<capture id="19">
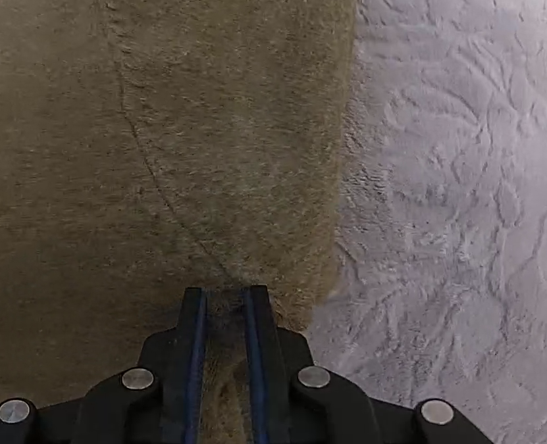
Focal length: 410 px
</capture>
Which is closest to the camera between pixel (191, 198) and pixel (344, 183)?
It looks like pixel (191, 198) is nearer.
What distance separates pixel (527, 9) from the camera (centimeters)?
It's 12.4 cm away.
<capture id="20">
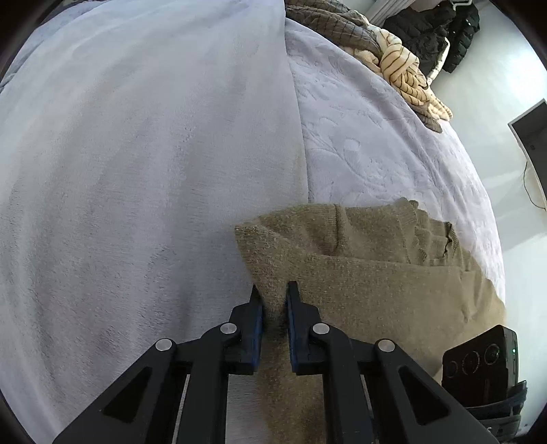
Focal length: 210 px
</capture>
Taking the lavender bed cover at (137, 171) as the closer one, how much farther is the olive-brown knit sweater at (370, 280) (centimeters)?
5.3 cm, approximately.
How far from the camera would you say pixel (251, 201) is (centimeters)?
About 15.2 cm from the camera.
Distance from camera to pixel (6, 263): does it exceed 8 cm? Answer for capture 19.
yes
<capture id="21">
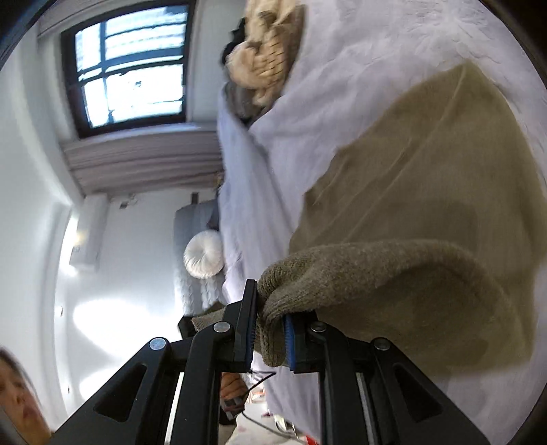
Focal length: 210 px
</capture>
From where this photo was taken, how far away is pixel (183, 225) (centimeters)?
Pixel (183, 225) sits about 198.6 cm away.
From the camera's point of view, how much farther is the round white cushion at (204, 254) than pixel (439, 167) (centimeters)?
That's about 147.5 cm.
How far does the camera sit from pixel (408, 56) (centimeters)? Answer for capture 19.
Maybe 13.2 cm.
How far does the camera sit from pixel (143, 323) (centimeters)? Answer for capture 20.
Estimated at 9.5 cm.
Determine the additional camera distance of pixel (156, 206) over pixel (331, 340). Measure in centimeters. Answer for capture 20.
Roughly 4.4 cm.
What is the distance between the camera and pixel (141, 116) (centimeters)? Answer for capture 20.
That's 12.6 cm.
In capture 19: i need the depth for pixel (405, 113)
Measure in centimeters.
13.3 cm.
